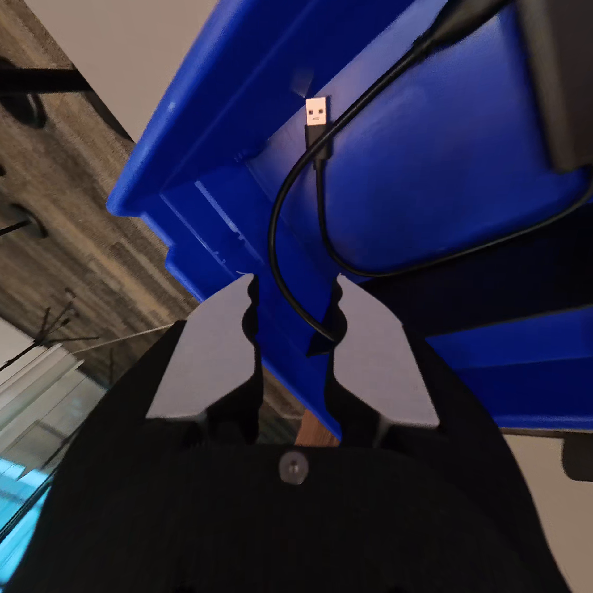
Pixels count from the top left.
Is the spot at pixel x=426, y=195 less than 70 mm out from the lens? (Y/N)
N
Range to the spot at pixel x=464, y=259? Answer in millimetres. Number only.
163
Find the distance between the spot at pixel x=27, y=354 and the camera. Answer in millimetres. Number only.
3204
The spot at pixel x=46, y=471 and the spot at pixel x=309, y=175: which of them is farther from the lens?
spot at pixel x=46, y=471
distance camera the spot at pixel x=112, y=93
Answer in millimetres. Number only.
184
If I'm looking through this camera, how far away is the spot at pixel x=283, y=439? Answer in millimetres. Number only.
2822
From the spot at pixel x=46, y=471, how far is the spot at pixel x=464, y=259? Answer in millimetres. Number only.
4933
